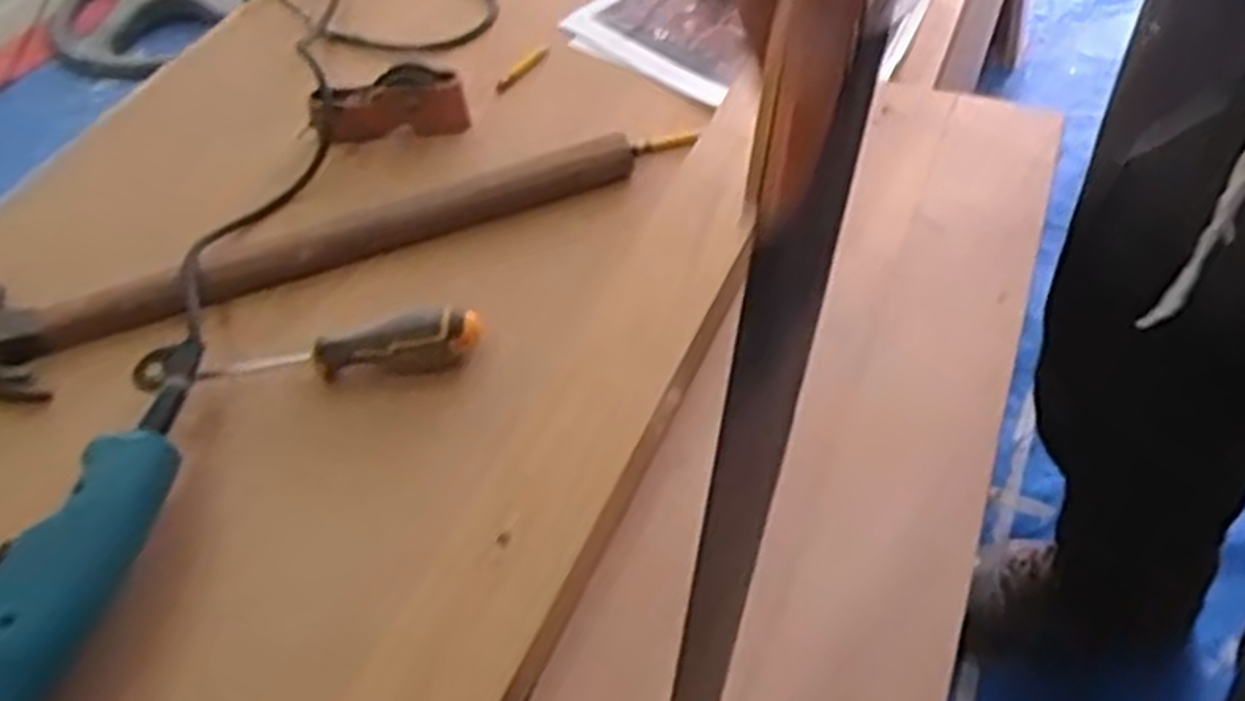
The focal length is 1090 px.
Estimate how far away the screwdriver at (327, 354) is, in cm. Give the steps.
Edge pixels: (206, 367), (478, 340)
Physical size across the view ≈ 15.9 cm
Size in pixels = √((478 - 206)² + (367 - 340)²) = 273 px
Distance = focal length × physical size / size in pixels = 1090 × 15.9 / 273 = 63.5 cm
